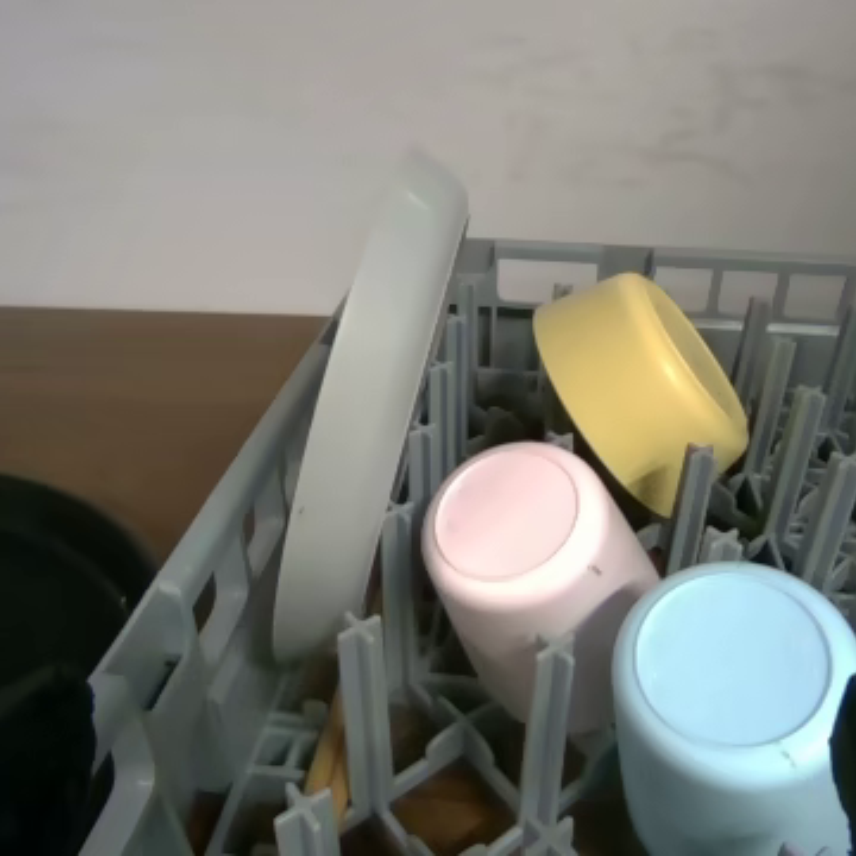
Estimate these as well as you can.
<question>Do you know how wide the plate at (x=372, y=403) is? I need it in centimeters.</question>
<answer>Looks like 2.7 cm.</answer>
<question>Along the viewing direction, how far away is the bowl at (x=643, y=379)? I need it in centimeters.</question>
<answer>Depth: 32.8 cm.</answer>
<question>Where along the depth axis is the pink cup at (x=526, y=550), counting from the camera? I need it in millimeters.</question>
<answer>Roughly 220 mm.</answer>
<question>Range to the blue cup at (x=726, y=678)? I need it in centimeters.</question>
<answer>Approximately 18.3 cm.</answer>
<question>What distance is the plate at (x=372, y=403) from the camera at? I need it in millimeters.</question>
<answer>It's 210 mm away.</answer>
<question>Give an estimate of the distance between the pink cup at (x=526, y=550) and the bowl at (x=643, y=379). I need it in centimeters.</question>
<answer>Just about 13.4 cm.</answer>
